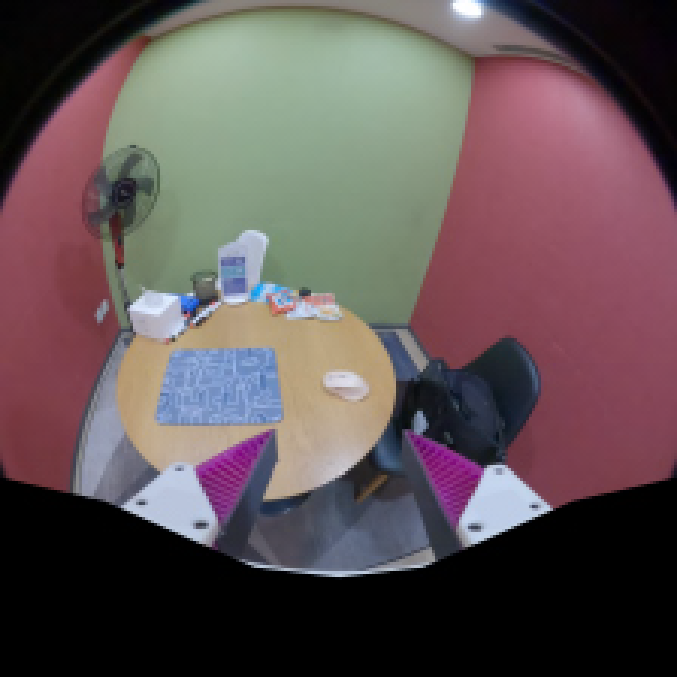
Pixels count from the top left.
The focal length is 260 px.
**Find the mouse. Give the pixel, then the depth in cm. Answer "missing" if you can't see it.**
[352, 388], 63 centimetres

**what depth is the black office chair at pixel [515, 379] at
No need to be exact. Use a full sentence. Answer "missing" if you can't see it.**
The estimated depth of the black office chair at pixel [515, 379] from the camera is 78 centimetres.

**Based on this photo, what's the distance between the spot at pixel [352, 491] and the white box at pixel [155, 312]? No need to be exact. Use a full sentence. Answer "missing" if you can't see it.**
Measured in 3D, the distance from the spot at pixel [352, 491] to the white box at pixel [155, 312] is 110 centimetres.

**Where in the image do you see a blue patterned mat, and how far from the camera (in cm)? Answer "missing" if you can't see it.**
[219, 385], 58 centimetres

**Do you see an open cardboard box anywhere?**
No

